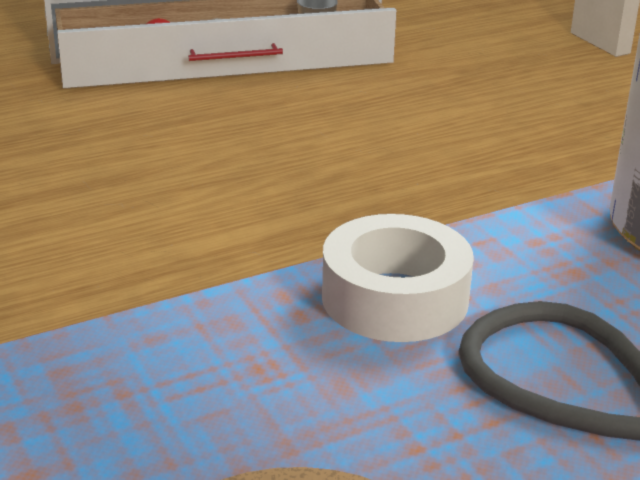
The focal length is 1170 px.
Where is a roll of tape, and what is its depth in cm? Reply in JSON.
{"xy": [392, 297], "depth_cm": 37.2}
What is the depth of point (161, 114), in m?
1.95
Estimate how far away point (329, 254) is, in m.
0.39
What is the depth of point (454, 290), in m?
0.38
